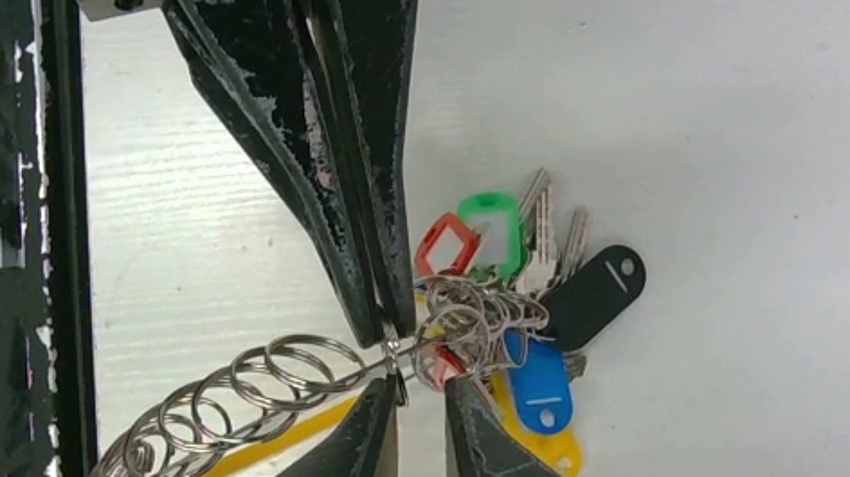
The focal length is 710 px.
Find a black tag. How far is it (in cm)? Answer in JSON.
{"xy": [607, 283], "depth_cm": 25.2}
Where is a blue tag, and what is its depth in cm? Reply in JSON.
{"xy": [544, 404], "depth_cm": 24.6}
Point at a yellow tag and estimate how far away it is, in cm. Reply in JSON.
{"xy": [560, 449], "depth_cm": 25.4}
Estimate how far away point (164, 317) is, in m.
0.26
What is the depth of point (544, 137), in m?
0.26
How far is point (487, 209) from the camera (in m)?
0.26
